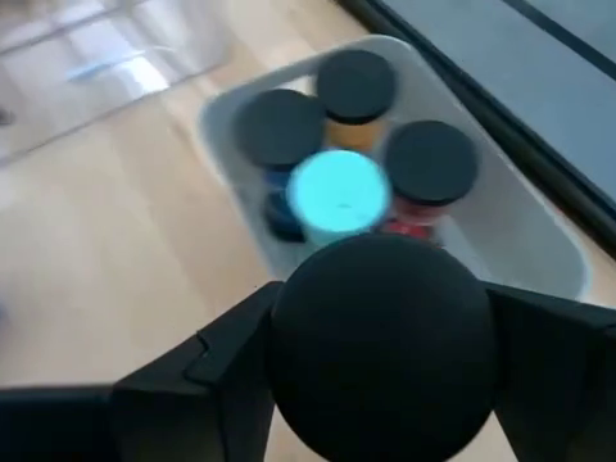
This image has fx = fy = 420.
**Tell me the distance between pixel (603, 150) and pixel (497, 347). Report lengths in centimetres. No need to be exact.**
~155 cm

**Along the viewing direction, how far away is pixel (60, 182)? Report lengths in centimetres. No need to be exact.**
~33 cm

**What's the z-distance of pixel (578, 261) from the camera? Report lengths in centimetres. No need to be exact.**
~19 cm

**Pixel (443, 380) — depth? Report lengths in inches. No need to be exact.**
~3 in

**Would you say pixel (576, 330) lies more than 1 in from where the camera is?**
yes

